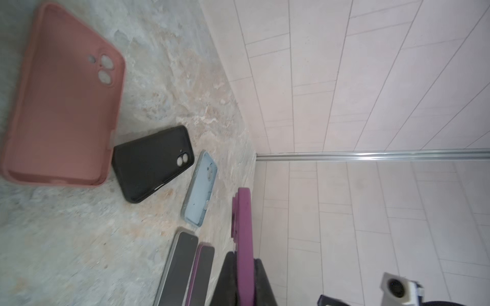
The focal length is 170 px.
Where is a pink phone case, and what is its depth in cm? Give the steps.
Location: (63, 117)
Edge pixels: (51, 185), (83, 23)
Apparent size = sqrt((83 - 51)**2 + (185 - 23)**2) = 165 px
Real size ~ 15.3 cm
Distance = focal length * real size / apparent size = 170 * 15.3 / 165 = 15.8 cm
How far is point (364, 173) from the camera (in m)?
0.77
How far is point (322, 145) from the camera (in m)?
0.79
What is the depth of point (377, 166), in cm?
76.4
